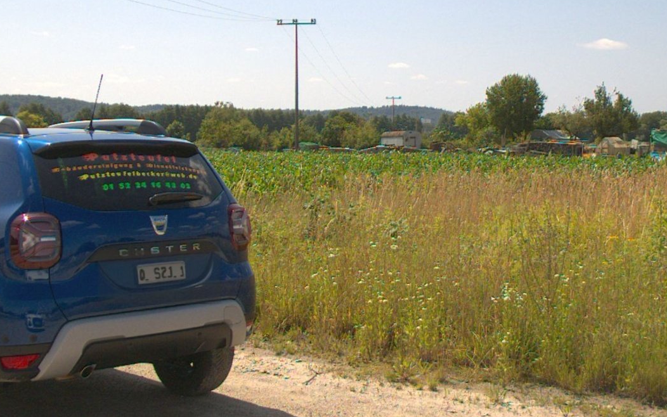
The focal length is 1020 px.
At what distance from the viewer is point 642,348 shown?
661 centimetres

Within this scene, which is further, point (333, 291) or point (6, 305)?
point (333, 291)

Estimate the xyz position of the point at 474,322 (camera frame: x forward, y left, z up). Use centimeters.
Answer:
(752, -103, -79)

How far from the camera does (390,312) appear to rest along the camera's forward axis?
8096mm

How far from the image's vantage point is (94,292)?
207 inches

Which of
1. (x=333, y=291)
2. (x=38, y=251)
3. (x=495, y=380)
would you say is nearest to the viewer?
(x=38, y=251)

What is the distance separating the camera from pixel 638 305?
7.42m

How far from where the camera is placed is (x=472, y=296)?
25.4ft

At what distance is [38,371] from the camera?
5.18 m

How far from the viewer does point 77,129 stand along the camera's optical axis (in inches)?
233

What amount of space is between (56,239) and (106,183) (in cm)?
40

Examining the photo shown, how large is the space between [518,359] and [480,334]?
0.48m

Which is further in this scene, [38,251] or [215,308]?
[215,308]

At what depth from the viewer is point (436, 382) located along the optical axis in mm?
6680

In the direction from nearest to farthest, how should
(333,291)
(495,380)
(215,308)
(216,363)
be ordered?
(215,308) < (216,363) < (495,380) < (333,291)

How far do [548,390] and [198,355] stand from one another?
229 centimetres

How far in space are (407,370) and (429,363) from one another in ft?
1.00

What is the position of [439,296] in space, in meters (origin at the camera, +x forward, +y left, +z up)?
(8.03, -0.83, -0.65)

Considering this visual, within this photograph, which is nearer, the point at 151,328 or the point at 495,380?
the point at 151,328

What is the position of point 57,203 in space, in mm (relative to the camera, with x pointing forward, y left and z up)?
(5232, 1400, 27)

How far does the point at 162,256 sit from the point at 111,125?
1.52 meters

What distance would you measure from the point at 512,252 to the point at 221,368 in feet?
8.79

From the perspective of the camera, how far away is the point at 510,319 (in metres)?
7.17
